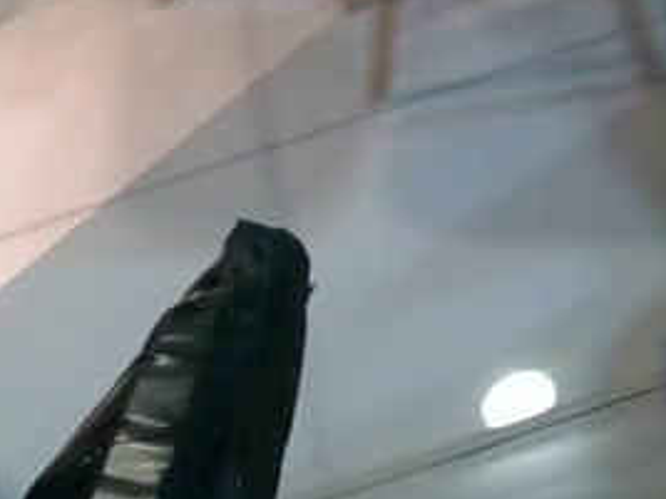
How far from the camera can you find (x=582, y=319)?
0.994m

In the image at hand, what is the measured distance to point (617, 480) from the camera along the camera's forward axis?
891 millimetres

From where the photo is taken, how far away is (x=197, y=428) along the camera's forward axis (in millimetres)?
75

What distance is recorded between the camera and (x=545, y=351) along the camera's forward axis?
3.234 ft

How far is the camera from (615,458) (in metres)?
0.903

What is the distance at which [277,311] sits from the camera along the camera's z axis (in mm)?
93

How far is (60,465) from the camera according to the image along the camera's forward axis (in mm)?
76
